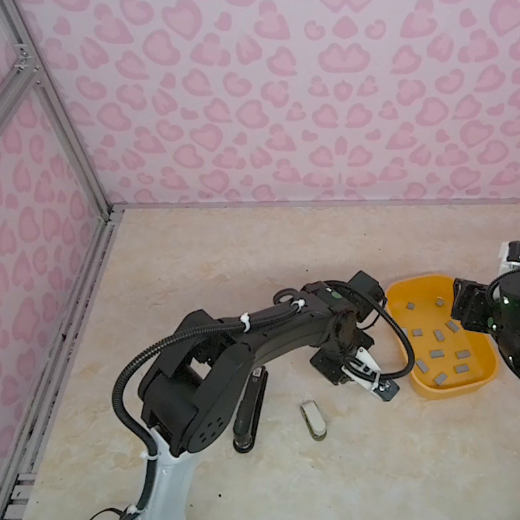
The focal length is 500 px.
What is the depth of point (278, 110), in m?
1.07
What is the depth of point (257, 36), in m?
0.95
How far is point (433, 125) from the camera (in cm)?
110.4
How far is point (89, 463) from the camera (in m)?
0.85
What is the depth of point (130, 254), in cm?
115.0
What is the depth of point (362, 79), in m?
1.02
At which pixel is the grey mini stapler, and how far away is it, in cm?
(313, 416), 86.0 cm
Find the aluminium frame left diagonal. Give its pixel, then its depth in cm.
(25, 72), 91.5 cm
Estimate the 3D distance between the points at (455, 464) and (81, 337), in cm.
76.4
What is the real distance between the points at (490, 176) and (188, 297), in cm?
77.0
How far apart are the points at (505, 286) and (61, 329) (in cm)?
91.2
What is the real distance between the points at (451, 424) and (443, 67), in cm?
68.6
